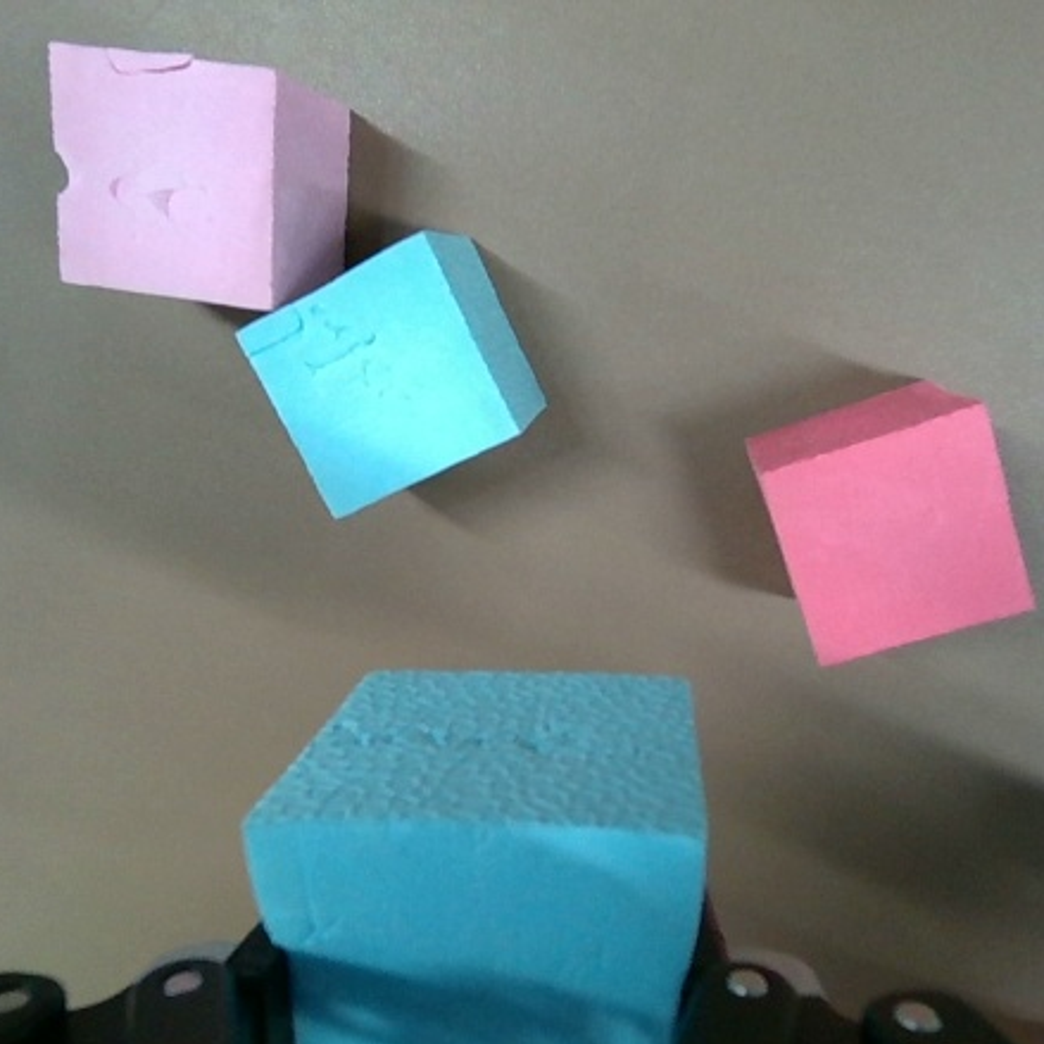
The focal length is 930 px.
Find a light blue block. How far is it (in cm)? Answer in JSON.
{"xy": [398, 374], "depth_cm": 25.1}
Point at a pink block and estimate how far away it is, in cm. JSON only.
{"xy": [208, 167], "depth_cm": 24.0}
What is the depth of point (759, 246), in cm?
28.4
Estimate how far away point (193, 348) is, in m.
0.317
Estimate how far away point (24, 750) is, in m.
0.380
